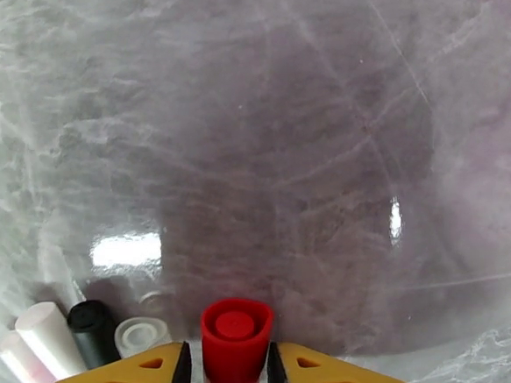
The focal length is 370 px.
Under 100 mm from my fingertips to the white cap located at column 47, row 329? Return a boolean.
true
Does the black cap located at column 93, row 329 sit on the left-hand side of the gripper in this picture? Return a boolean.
true
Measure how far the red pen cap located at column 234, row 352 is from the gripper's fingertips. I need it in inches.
I estimate 0.5 in.
